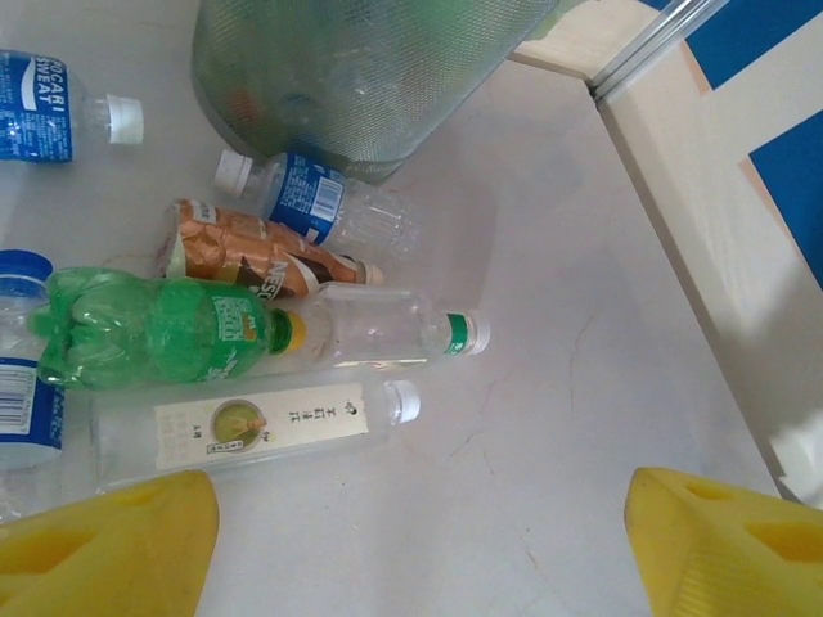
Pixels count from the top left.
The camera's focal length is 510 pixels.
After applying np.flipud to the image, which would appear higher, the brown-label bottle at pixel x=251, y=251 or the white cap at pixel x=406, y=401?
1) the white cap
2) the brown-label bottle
1
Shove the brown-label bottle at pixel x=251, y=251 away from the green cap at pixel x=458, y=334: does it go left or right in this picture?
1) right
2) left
2
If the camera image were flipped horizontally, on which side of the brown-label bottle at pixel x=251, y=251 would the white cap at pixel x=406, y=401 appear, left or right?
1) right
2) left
2
